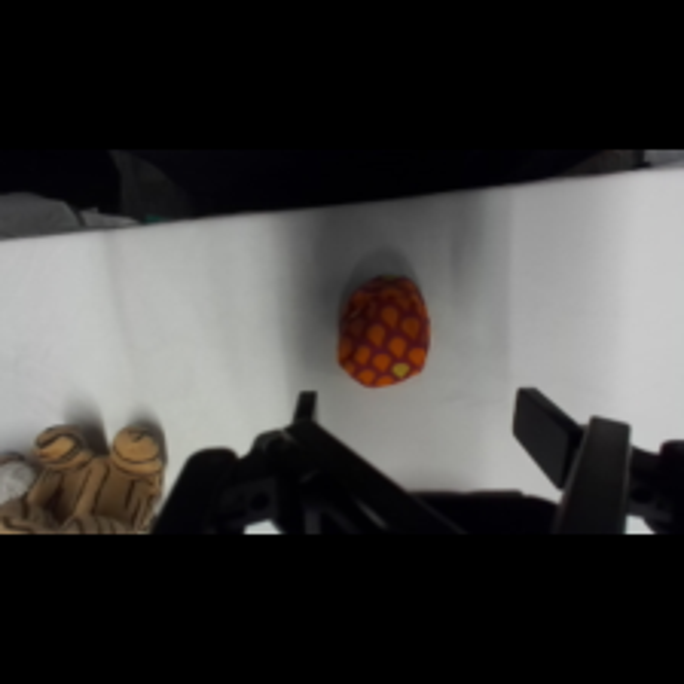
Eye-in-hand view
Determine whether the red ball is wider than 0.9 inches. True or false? True
